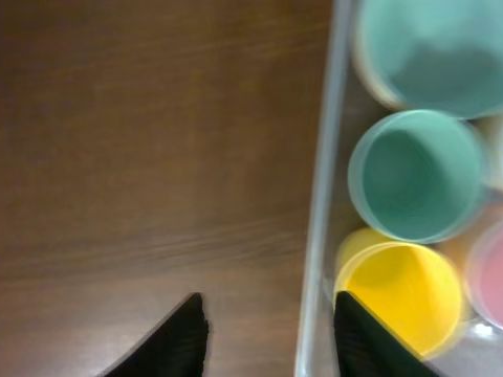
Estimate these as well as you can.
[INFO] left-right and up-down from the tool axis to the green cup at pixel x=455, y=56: right by 14.3 centimeters and up by 5.0 centimeters
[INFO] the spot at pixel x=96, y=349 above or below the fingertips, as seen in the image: below
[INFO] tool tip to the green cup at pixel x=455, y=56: 26.3 centimeters
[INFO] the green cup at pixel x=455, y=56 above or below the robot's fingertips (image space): above
